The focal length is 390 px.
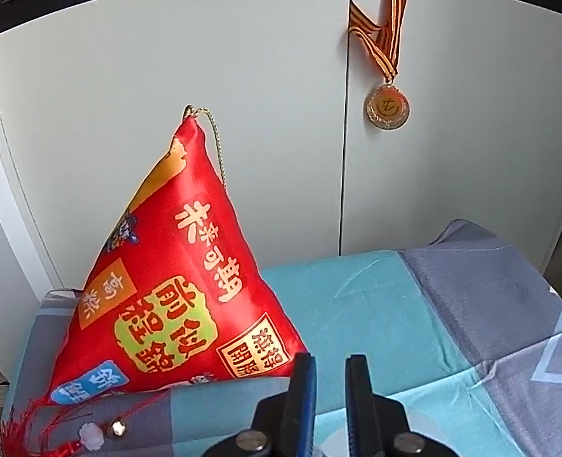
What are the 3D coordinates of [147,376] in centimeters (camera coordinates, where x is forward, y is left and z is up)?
(23.7, 9.2, -9.5)

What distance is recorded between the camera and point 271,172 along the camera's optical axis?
0.583 m

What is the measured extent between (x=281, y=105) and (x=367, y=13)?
6.95 inches

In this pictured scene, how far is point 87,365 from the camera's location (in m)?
0.218

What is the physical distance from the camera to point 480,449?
225 millimetres

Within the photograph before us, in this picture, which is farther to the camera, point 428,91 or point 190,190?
point 428,91

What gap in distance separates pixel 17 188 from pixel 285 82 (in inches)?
17.68

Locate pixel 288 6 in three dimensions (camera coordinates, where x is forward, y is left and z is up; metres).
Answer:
(0.450, 0.000, 0.291)

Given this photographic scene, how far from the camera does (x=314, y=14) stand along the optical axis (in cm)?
46.0

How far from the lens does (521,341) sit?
0.301 meters

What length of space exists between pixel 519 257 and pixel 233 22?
46.5cm

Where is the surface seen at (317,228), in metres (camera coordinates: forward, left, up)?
(0.652, -0.061, 0.000)

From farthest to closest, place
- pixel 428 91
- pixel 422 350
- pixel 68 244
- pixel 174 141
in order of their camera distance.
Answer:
1. pixel 68 244
2. pixel 428 91
3. pixel 422 350
4. pixel 174 141

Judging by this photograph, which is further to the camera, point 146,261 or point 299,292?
point 299,292

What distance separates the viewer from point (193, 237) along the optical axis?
239 millimetres

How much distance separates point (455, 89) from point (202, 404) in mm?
547

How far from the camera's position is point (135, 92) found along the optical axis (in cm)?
48.7

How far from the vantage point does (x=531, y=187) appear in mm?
654

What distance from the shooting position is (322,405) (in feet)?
0.903

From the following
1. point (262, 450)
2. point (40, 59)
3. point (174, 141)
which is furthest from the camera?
point (40, 59)

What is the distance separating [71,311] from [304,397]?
0.371m

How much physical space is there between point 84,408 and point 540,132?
31.05 inches

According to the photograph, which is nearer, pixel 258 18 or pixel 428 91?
pixel 258 18
